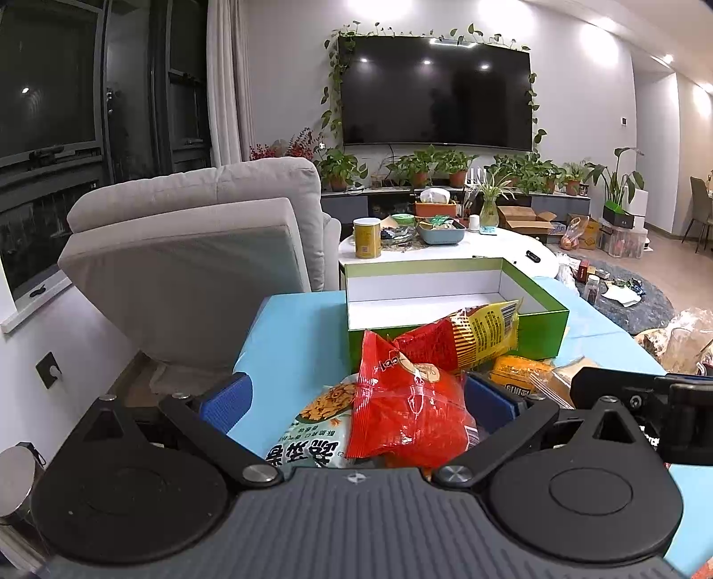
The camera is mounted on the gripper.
farther from camera: the surface at (x=489, y=86) or the surface at (x=328, y=250)?
=> It's the surface at (x=489, y=86).
The surface at (x=157, y=192) is how far from the camera (centimeters)? No need to be exact.
=> 55 cm.
How far apart are the red-and-yellow packet seen at (x=463, y=334) and the grey armchair seen at (x=200, y=249) in real space, point to point (centimeters)? No need to be exact.
=> Roughly 44 cm.
Can you tell if the red-and-yellow packet seen at (x=463, y=334) is closer to the camera than the pale green packet seen at (x=312, y=427)? (Y/N)
=> N
